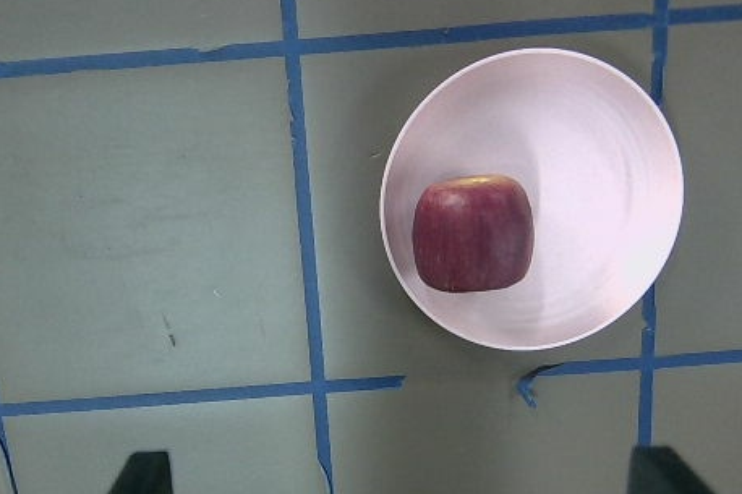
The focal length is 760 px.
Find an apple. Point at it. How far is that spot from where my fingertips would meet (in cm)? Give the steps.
Where the fingertips would meet: at (398, 468), depth: about 15.9 cm
Apple: at (472, 221), depth: about 44.4 cm
Forward = object depth - fingertip depth = 44.4 - 15.9 = 28.5 cm
Right of the fingertips: about 6.4 cm
Down from the fingertips: about -7.5 cm
Straight-line distance = sqrt(forward^2 + right^2 + down^2) = sqrt(28.5^2 + 6.4^2 + (-7.5)^2) = 30.2 cm
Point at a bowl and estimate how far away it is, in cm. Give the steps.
Location: (554, 120)
Opposite edges: (381, 199), (681, 199)
Span in pixels = 681 - 381 = 300 px
True span: about 19.5 cm
Depth = focal length * true span / span in pixels = 760 * 19.5 / 300 = 49.4 cm
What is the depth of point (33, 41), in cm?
48.7
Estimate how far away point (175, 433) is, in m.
0.56
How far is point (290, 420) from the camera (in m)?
0.56
